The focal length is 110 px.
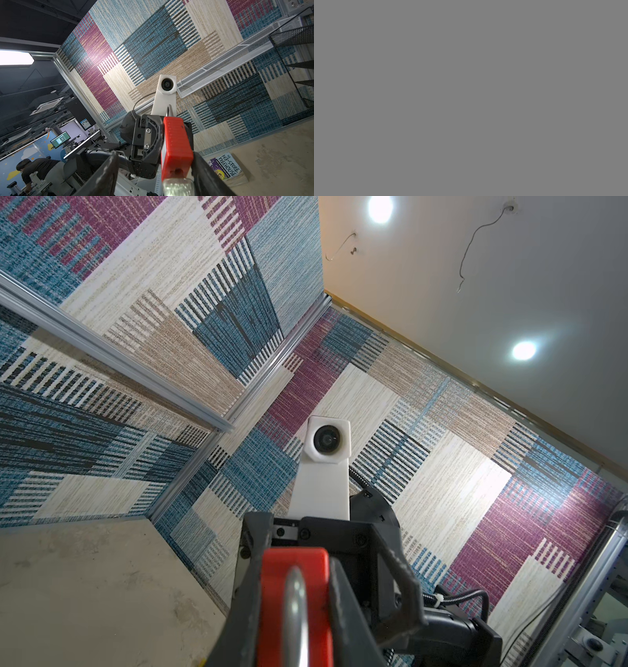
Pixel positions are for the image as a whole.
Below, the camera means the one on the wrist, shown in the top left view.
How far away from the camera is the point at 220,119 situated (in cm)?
58.4

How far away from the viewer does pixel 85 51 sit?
24.67 inches

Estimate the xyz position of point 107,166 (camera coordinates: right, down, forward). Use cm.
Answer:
(-3.3, 4.4, 7.6)

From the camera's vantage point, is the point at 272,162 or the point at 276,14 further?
the point at 276,14

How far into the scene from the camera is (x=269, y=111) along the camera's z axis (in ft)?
1.737

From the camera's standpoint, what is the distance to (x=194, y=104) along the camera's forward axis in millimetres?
594

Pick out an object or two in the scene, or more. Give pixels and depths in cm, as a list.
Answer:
- book [225, 168]: 45.5 cm
- silvery key [176, 186]: 8.7 cm

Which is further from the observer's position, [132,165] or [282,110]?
[282,110]

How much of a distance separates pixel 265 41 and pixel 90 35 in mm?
782

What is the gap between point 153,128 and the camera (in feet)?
0.542

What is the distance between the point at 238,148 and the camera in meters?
0.525

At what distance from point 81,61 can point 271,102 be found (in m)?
1.009

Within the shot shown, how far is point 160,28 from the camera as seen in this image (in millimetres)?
524

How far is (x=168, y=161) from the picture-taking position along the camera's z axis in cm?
8.7

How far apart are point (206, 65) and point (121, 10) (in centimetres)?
47.0

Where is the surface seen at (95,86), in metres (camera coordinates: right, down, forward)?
(-0.367, -0.059, 0.676)

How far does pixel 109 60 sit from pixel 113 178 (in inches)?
24.65
